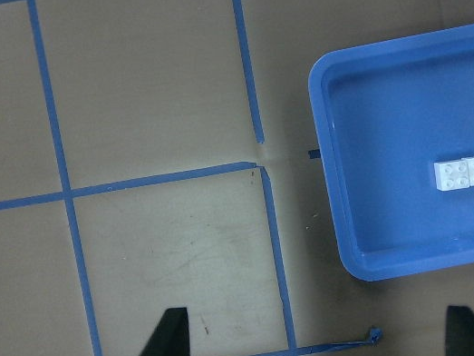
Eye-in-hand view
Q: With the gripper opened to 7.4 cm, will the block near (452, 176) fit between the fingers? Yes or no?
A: yes
